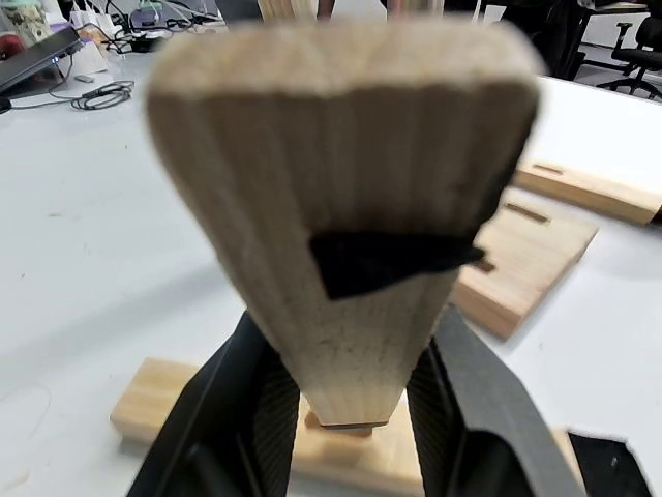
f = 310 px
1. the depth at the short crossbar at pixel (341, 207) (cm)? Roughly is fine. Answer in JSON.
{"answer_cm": 4}
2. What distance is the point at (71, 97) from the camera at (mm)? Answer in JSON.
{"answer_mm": 560}
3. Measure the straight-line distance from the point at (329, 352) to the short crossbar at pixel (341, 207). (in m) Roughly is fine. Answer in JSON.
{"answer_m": 0.03}
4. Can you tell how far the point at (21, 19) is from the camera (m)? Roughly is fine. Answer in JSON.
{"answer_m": 0.71}
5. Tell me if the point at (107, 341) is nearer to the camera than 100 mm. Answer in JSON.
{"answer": false}
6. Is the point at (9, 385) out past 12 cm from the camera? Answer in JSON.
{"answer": true}
